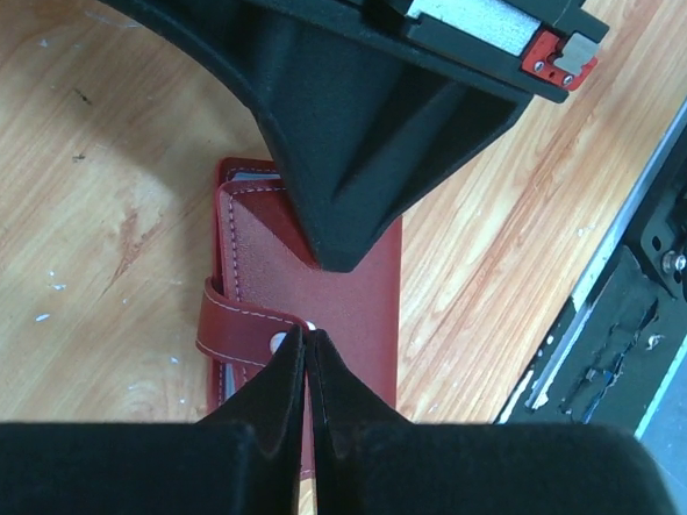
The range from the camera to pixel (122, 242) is 161 millimeters.
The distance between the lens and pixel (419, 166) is 142 millimeters.
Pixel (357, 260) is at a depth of 166 millimeters.
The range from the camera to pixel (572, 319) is 291 millimeters.
